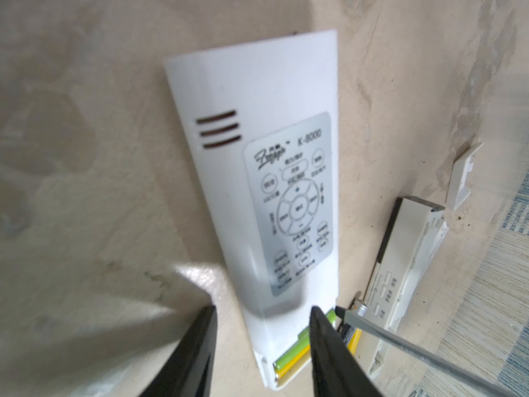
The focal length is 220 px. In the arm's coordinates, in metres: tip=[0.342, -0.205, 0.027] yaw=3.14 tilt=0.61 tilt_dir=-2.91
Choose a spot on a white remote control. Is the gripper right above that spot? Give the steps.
White remote control: pixel (254, 192)
Where the gripper would land: (258, 320)
Offset right in the picture ≈ -0.005 m
Offset up in the picture ≈ 0.057 m
Picture right, in the arm's axes = (cos(yaw), sin(yaw)) = (cos(3.14), sin(3.14)) = (-1.000, 0.002)
Picture up, in the arm's axes = (-sin(yaw), cos(yaw)) = (-0.002, -1.000)
Move = offset right · picture right + offset up · picture up = -0.005 · (-1.000, 0.002) + 0.057 · (-0.002, -1.000) = (0.005, -0.057) m
New position = tip + move = (0.342, -0.205) + (0.005, -0.057) = (0.347, -0.262) m
Distance to move = √(0.005² + (-0.057)²) = 0.057 m
Lined up (within 0.02 m)? 0.057 ≥ 0.02, so no
